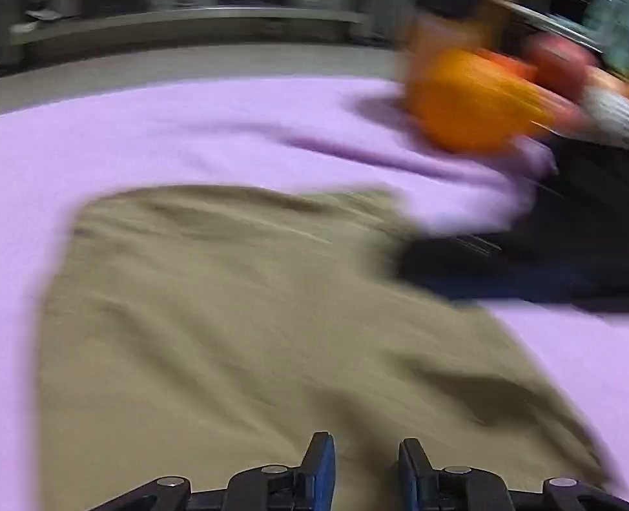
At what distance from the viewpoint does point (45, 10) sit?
1733mm

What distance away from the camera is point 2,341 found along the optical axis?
209mm

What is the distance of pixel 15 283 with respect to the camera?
0.243 m

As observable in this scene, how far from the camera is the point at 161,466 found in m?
0.141

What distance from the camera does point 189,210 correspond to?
0.792 ft

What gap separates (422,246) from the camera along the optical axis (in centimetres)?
14.5

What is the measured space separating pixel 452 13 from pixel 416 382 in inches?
15.38

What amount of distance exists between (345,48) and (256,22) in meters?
0.454

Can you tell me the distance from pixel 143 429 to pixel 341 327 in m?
0.090

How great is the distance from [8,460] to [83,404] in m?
0.055

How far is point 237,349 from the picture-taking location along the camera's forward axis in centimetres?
18.2

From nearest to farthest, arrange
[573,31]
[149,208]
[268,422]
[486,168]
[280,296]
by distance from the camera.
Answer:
1. [268,422]
2. [280,296]
3. [149,208]
4. [486,168]
5. [573,31]

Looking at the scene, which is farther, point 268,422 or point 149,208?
point 149,208

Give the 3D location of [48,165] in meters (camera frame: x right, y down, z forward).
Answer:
(-0.218, -0.081, 0.348)

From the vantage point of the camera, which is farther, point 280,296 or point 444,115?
point 444,115

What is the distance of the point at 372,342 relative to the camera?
0.638 feet

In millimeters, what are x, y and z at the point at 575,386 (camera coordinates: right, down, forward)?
(140, 67, 226)

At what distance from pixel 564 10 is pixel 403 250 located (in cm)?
253.4

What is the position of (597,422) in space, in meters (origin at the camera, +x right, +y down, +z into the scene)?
(0.145, 0.083, 0.207)

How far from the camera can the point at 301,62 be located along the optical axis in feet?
6.368

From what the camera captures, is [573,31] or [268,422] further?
[573,31]

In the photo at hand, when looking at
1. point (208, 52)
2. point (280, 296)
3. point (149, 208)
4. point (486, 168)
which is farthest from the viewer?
point (208, 52)

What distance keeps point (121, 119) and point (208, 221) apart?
248mm
